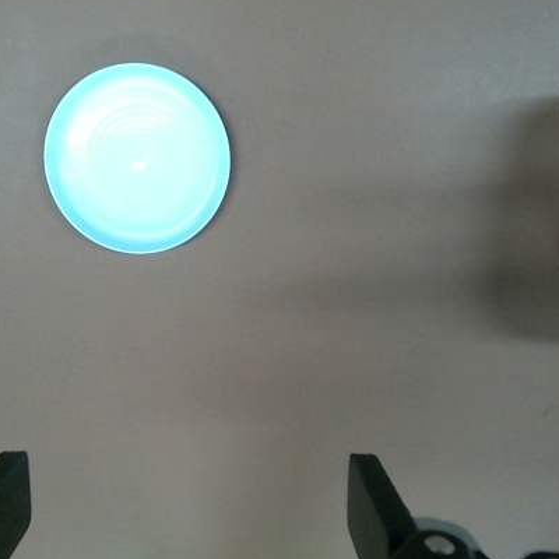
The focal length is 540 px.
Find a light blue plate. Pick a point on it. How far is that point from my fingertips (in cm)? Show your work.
Where the fingertips would meet: at (188, 484), depth ≈ 16.4 cm
Light blue plate: at (136, 141), depth ≈ 54.3 cm
Forward = object depth − fingertip depth = 54.3 − 16.4 = 37.9 cm
Right of the fingertips ≈ -7.6 cm
Down from the fingertips ≈ -20.1 cm
Distance = √(forward² + right² + down²) = √(37.9² + (-7.6)² + (-20.1)²) = 43.6 cm
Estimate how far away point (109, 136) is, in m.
0.542
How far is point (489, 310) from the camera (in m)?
0.582
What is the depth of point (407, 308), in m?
0.583
